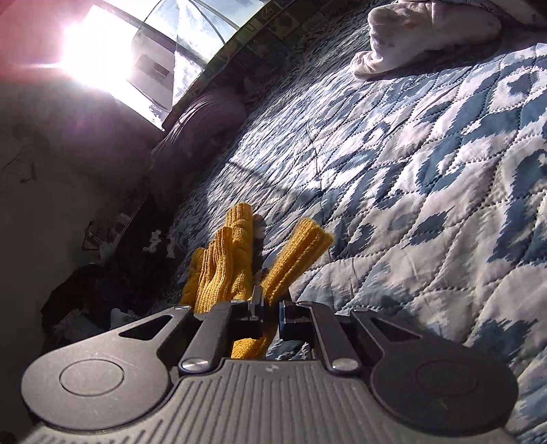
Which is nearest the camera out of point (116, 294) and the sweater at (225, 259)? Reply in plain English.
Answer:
Pretty sure it's the sweater at (225, 259).
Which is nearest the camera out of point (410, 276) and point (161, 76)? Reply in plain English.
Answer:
Pretty sure it's point (410, 276).
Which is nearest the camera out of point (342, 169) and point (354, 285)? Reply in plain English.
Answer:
Pretty sure it's point (354, 285).
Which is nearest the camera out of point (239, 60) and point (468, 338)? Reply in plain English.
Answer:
Pretty sure it's point (468, 338).
